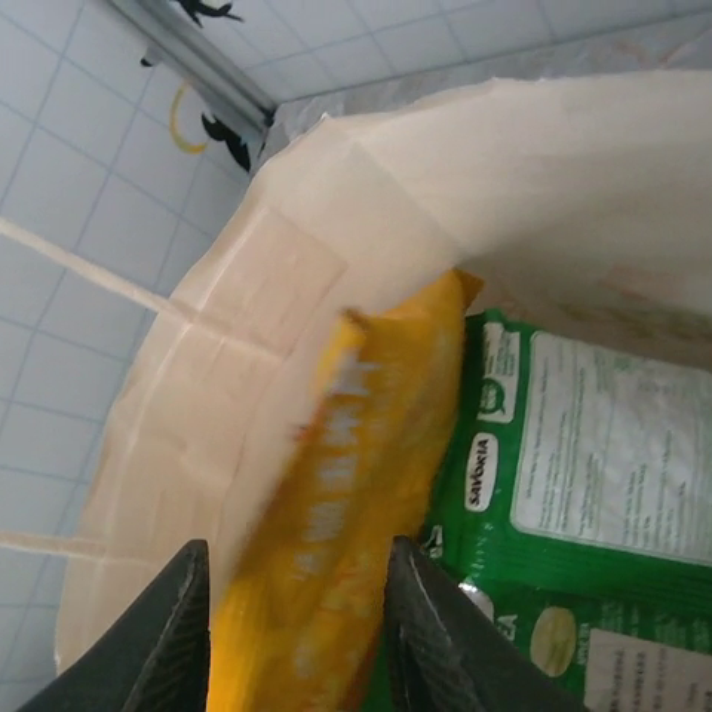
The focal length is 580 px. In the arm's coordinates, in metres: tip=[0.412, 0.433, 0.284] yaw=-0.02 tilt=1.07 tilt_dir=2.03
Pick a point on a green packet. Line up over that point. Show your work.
Green packet: at (594, 512)
Where the gripper would land: (518, 592)
Offset right in the image ≈ 0.022 m
Offset up in the image ≈ 0.020 m
Image right, in the arm's axes = (cos(yaw), sin(yaw)) = (cos(-0.02), sin(-0.02)) = (1.000, -0.020)
Image up, in the arm's axes = (-sin(yaw), cos(yaw)) = (0.020, 1.000)
Move = offset right × image right + offset up × image up = 0.022 × (1.000, -0.020) + 0.020 × (0.020, 1.000) = (0.022, 0.020) m
New position = tip + move = (0.412, 0.433) + (0.022, 0.020) = (0.434, 0.453) m
Distance to move = √(0.022² + 0.020²) = 0.030 m
Lined up before moving (within 0.02 m)? 0.030 ≥ 0.02, so no
